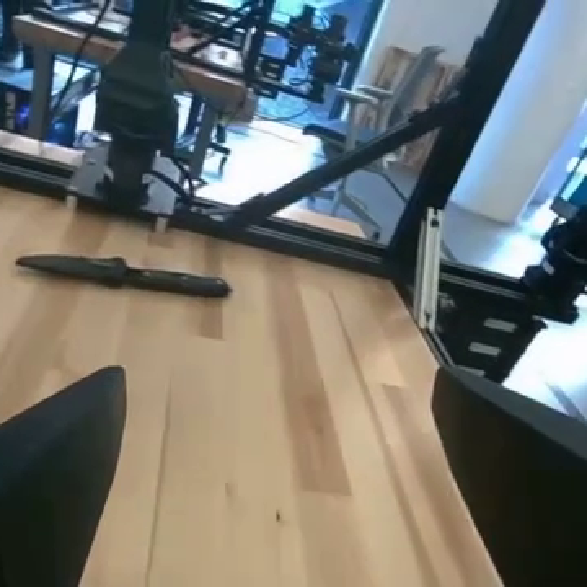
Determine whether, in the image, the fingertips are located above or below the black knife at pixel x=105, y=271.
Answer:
Below
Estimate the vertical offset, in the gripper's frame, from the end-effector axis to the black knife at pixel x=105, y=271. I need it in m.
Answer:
Down: 0.090 metres
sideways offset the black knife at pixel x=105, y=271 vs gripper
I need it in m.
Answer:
Left: 0.140 metres
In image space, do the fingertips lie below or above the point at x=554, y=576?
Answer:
Above
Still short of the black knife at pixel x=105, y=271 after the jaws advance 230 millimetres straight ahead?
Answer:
Yep
